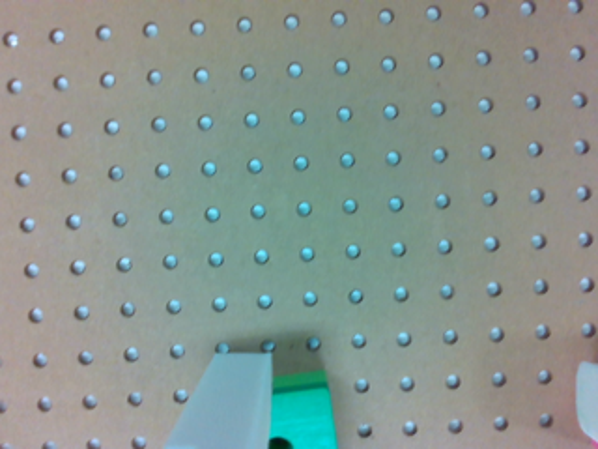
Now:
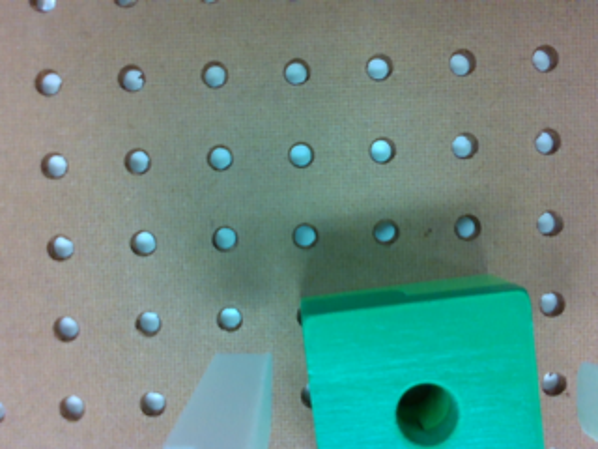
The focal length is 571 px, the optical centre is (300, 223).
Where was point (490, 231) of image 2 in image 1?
[325, 345]
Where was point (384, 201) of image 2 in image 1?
[266, 329]
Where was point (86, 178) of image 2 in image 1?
[100, 319]
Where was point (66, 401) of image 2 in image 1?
[89, 443]
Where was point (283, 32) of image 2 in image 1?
[208, 238]
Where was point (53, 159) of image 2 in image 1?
[81, 309]
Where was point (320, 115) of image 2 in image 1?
[230, 282]
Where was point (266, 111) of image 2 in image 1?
[199, 281]
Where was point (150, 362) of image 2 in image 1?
[136, 421]
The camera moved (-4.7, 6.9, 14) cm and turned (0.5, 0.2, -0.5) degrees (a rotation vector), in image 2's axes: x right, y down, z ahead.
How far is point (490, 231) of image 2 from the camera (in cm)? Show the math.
In image 1: (325, 345)
Lens distortion: small
Corrected for the turn = (325, 345) rotated by (-0.5, -0.2, 0.5) degrees = (322, 350)
Shift in x = 322 - 490 = -168 px
Pixels from centre = 322 - 300 = 22 px
Depth = (focal length × move right - pixels from centre × move ahead) / shift = (571 × (-4.7) - 22 × 14) / (-168) = (-2683.7 - 308) / (-168) = -2991.7 / (-168) = 17.8 cm
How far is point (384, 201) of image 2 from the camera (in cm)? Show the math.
In image 1: (266, 329)
Lens distortion: small
Corrected for the turn = (266, 329) rotated by (-0.5, -0.2, 0.5) degrees = (263, 334)
Shift in y = 334 - 201 = 133 px
Pixels from centre = 334 - 223 = 111 px
Depth = (focal length × move down - pixels from centre × move ahead) / shift = (571 × 6.9 - 111 × 14) / 133 = (3939.9 - 1554) / 133 = 2385.9 / 133 = 17.9 cm
